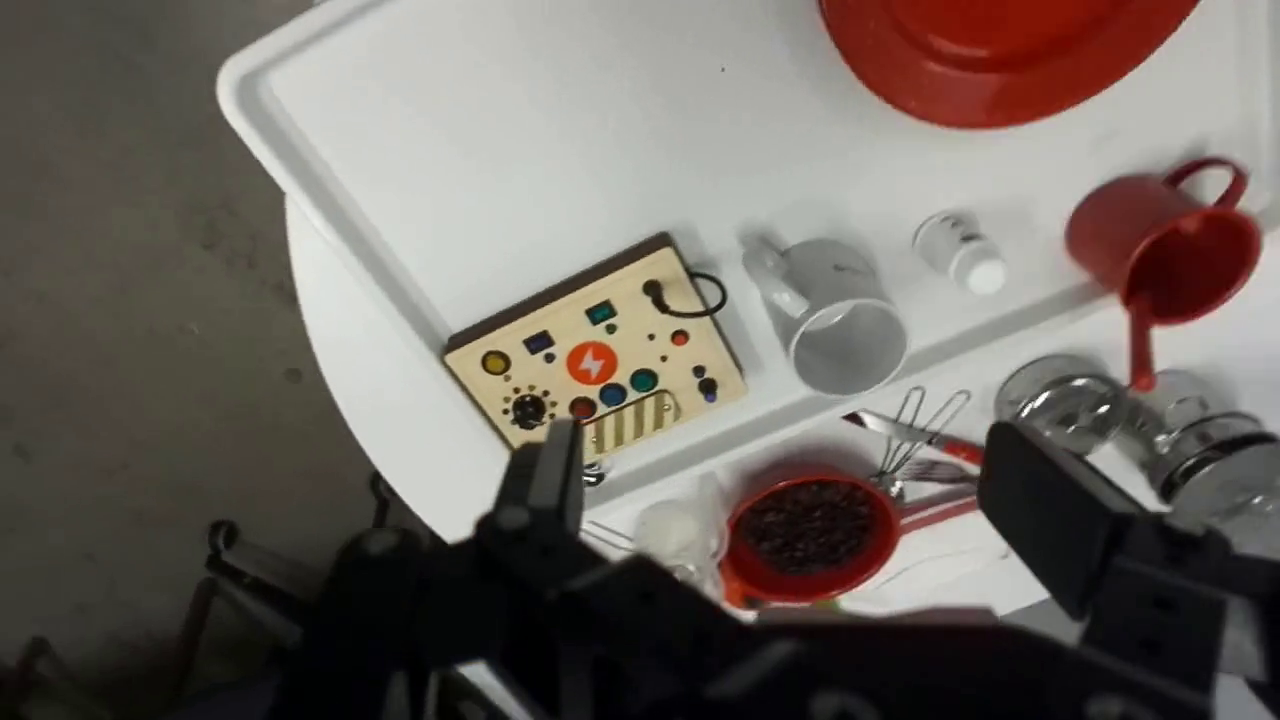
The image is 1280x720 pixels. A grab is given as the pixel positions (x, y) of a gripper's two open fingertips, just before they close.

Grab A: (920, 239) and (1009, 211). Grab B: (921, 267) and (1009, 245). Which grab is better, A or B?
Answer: B

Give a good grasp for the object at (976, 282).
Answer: [[932, 283], [997, 226]]

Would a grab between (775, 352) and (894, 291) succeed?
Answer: Yes

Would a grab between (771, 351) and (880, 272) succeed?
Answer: Yes

